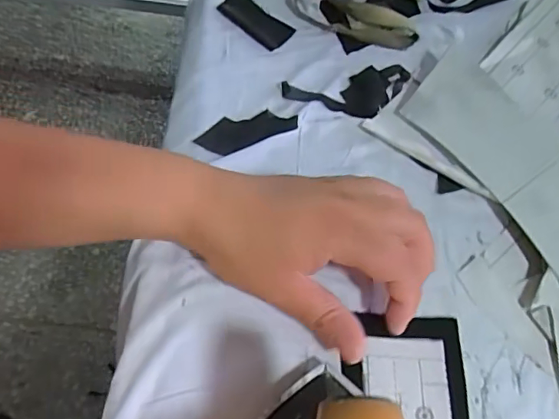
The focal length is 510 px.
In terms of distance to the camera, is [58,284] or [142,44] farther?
[142,44]

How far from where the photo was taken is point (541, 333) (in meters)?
0.296

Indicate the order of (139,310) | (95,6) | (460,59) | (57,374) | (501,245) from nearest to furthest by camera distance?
1. (139,310)
2. (501,245)
3. (460,59)
4. (57,374)
5. (95,6)

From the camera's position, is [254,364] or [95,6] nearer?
[254,364]

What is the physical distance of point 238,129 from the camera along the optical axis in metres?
0.346

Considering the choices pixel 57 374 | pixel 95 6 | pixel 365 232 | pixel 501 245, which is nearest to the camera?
pixel 365 232

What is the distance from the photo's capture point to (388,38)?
1.289ft

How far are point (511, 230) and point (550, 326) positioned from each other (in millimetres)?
64

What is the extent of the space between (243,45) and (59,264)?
3.034 feet

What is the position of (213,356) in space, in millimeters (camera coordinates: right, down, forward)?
(-36, 79, 277)

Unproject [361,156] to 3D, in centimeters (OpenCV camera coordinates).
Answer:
(5.4, -3.6, 34.3)

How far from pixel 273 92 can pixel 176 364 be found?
19.5 cm

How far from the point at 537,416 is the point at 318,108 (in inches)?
8.97

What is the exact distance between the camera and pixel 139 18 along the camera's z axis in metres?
1.491

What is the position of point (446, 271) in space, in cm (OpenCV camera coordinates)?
(10.1, 3.7, 31.2)

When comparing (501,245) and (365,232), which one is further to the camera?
(501,245)

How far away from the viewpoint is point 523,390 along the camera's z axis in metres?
0.282

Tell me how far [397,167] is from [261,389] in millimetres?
167

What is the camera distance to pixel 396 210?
26.9cm

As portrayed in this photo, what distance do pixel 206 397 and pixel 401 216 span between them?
0.453 feet

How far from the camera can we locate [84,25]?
1.535 metres

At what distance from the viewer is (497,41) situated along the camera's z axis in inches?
15.91

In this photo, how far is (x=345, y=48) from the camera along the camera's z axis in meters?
0.389
